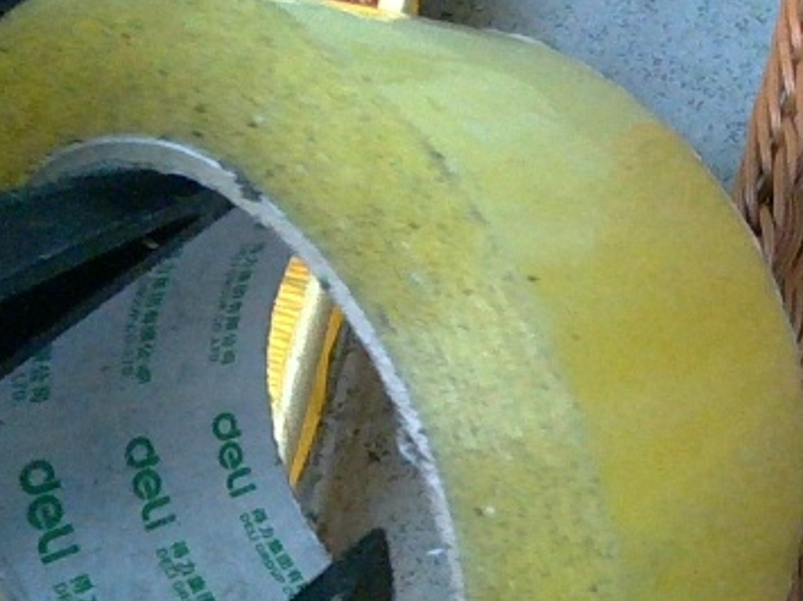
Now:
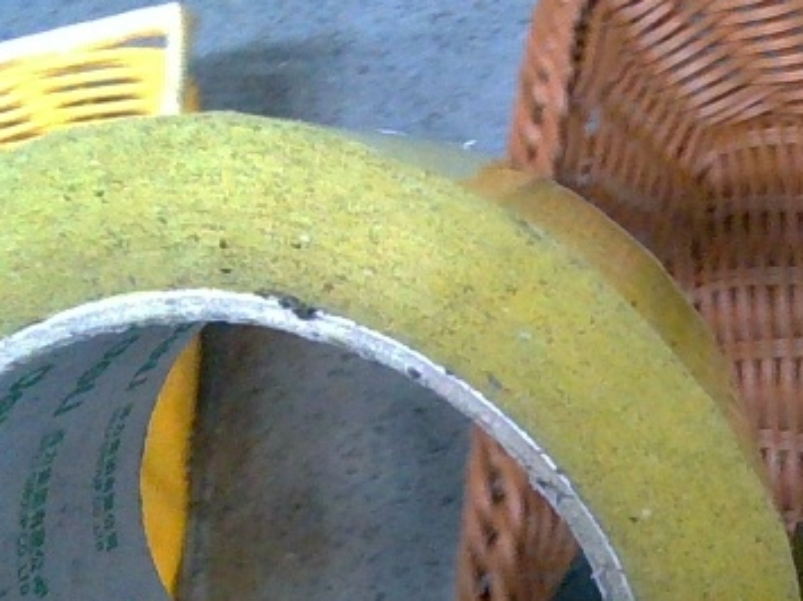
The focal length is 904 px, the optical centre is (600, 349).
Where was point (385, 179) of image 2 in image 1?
moved
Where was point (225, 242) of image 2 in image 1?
moved
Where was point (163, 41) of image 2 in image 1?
out of view
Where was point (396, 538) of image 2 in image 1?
hidden
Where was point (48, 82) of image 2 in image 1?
out of view
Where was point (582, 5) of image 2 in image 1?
out of view
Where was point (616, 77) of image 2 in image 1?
out of view
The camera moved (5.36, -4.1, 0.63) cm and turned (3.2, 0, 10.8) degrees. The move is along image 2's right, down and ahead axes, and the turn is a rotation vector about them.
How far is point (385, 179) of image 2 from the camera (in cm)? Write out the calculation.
Same point in image 1: it moved, so can't triangulate
Depth by eye ≈ 7.5 cm
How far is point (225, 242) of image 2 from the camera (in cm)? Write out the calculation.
Same point in image 1: it moved, so can't triangulate
Depth by eye ≈ 7.5 cm
